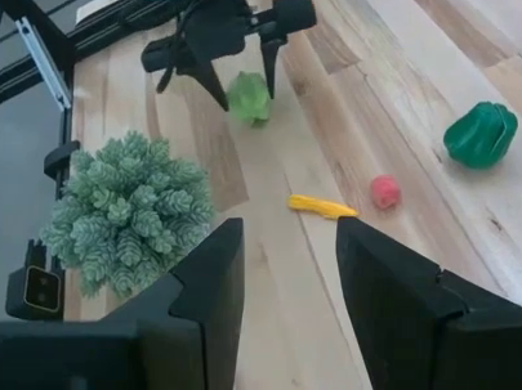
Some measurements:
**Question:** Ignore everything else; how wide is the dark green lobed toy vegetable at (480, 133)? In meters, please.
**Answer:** 0.054

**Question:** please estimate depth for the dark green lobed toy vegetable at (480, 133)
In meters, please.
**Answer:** 0.334

